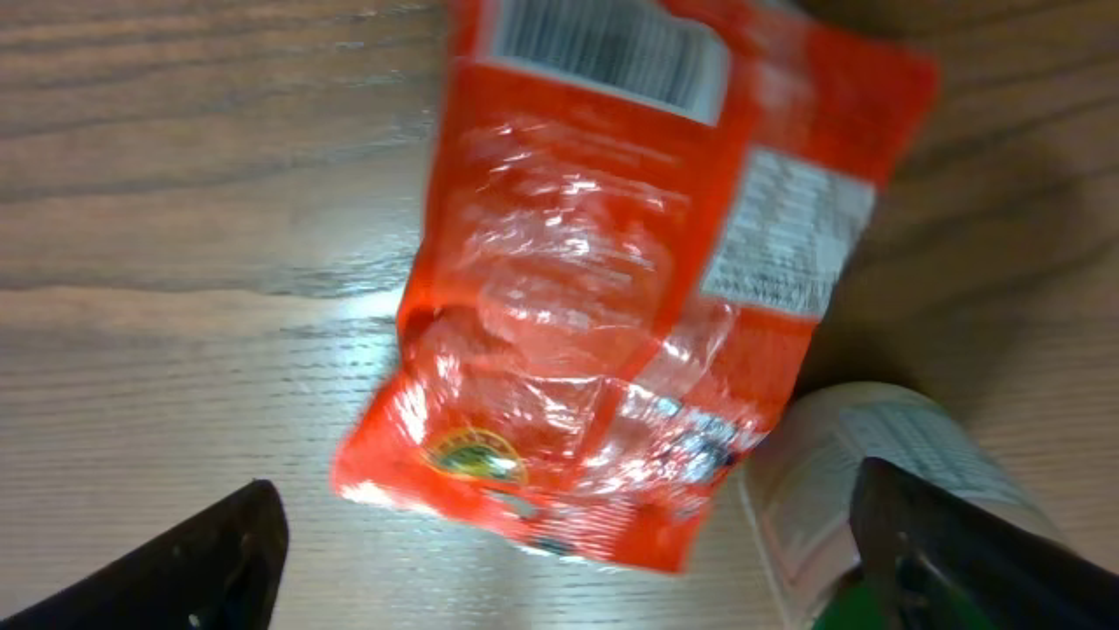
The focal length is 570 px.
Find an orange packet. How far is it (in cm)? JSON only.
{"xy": [677, 132], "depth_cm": 10.5}
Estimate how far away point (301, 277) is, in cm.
16.4
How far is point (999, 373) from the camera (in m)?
0.169
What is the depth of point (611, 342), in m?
0.120
